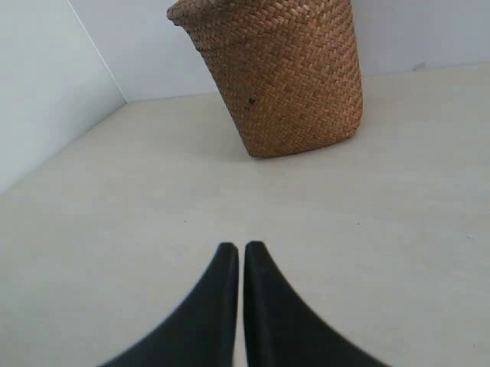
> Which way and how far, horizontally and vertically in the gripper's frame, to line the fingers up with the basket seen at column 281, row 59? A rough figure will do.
Move the gripper 0.05 m to the right and 0.04 m up.
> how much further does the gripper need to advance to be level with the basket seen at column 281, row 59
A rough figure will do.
Roughly 0.38 m ahead of the tips.
